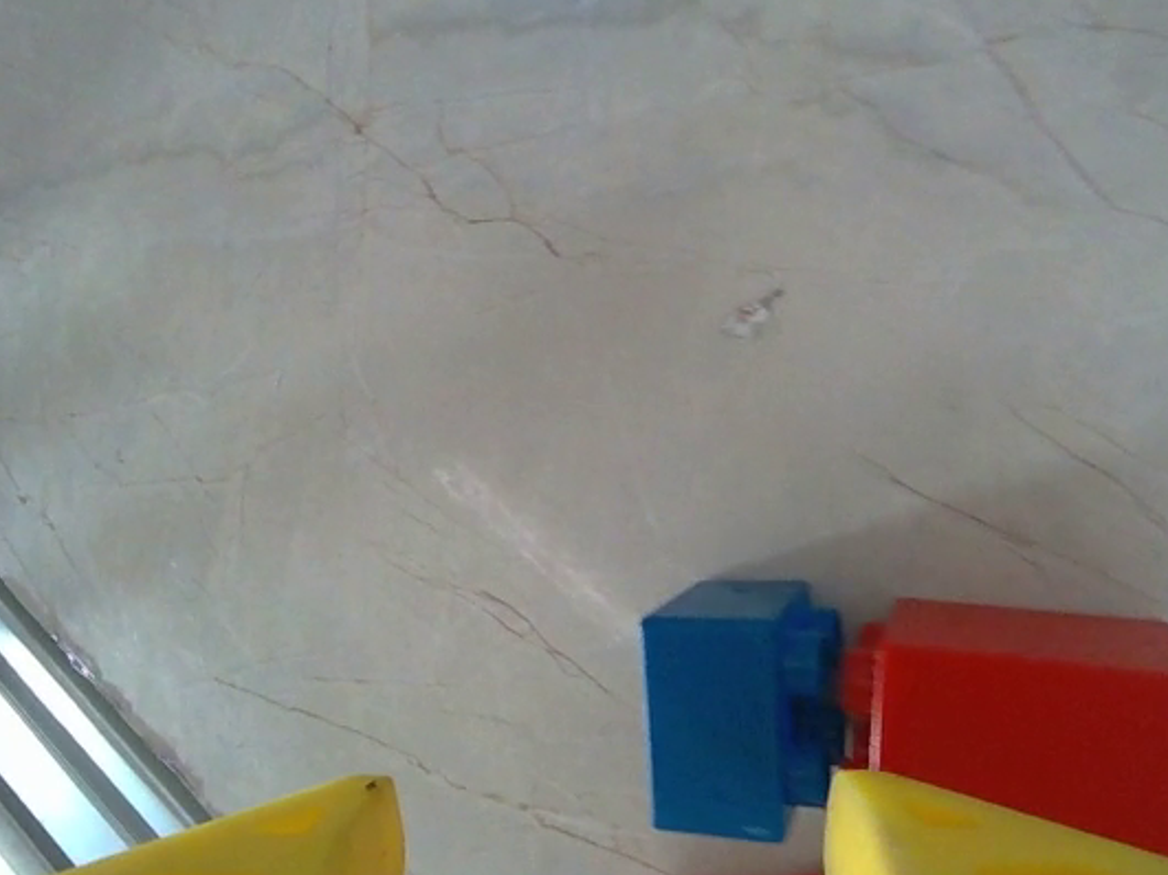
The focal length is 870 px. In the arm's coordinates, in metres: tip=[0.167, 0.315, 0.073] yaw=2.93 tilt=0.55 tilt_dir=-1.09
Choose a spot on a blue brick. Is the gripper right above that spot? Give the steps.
Blue brick: pixel (742, 654)
Where the gripper would land: (690, 732)
Gap right in the picture: about 0.007 m
Gap up in the picture: about 0.011 m
Picture right, in the arm's axes = (cos(yaw), sin(yaw)) = (cos(2.93), sin(2.93)) = (-0.978, 0.210)
Picture up, in the arm's axes = (-sin(yaw), cos(yaw)) = (-0.210, -0.978)
Move = gap right * picture right + gap up * picture up = 0.007 * (-0.978, 0.210) + 0.011 * (-0.210, -0.978) = (-0.009, -0.009) m
New position = tip + move = (0.167, 0.315) + (-0.009, -0.009) = (0.158, 0.306) m
Distance to move = sqrt((-0.009)^2 + (-0.009)^2) = 0.013 m
Lined up (within 0.02 m)? 0.013 < 0.02, so yes
